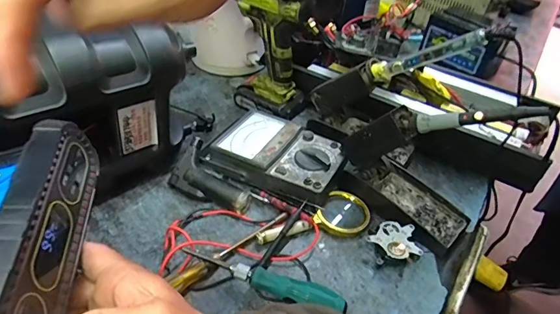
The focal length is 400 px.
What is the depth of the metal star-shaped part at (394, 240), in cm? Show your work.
Endpoints: (366, 240), (422, 249)
Physical size ≈ 6.7 cm
Apparent size = sqrt((422 - 366)^2 + (249 - 240)^2) = 57 px
Distance from the camera = focal length * physical size / apparent size = 400 * 6.7 / 57 = 47.0 cm
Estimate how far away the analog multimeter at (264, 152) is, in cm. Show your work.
Endpoints: (212, 140), (335, 184)
Physical size ≈ 18.3 cm
Apparent size = sqrt((335 - 212)^2 + (184 - 140)^2) = 131 px
Distance from the camera = focal length * physical size / apparent size = 400 * 18.3 / 131 = 55.9 cm
